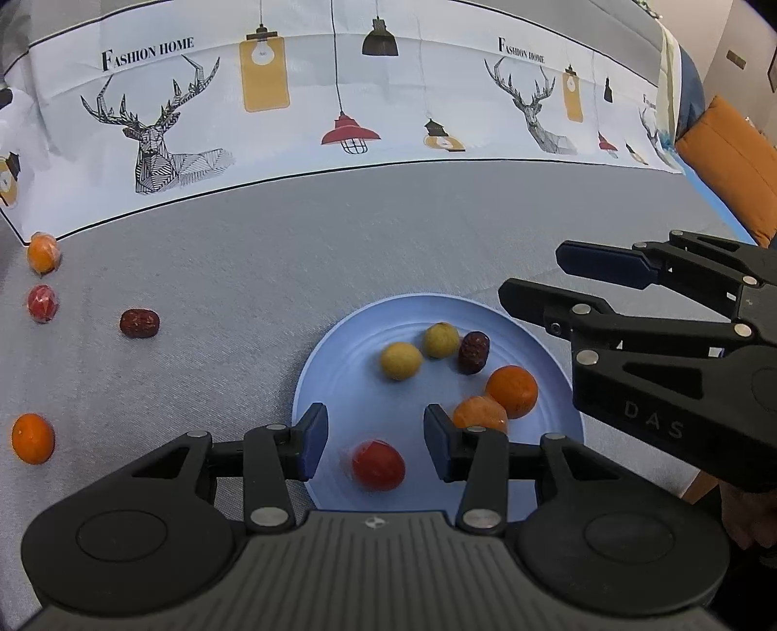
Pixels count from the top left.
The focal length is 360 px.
Give the depth of the blue plate relative to the camera. Answer: 22.0 centimeters
Give me the range from the camera to the dark red date. Answer: 25.6 centimeters
What is the real-world size of the dark red date at its longest? Answer: 3.4 centimeters
Can you tell me whether the grey cloth or the red fruit is closer to the camera? Answer: The red fruit
